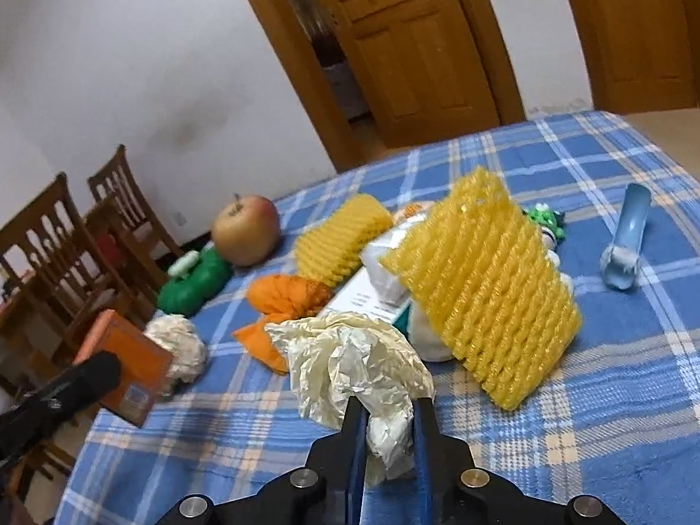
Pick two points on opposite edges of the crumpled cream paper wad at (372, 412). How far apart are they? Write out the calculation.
Physical span ~ 7.0 cm
Edges: (326, 310), (402, 476)
Span in pixels = sqrt((402 - 326)**2 + (476 - 310)**2) = 183 px
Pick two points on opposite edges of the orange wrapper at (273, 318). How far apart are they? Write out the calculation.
Physical span ~ 5.7 cm
Edges: (252, 356), (298, 276)
Span in pixels = sqrt((298 - 252)**2 + (356 - 276)**2) = 92 px
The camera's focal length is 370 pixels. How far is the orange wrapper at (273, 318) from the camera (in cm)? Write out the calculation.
Distance = focal length * physical span / span in pixels = 370 * 5.7 / 92 = 22.9 cm
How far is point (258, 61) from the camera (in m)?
1.341
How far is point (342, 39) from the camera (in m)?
1.677
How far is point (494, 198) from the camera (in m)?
0.127
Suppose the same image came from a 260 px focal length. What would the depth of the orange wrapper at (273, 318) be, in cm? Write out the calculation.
Distance = focal length * physical span / span in pixels = 260 * 5.7 / 92 = 16.1 cm
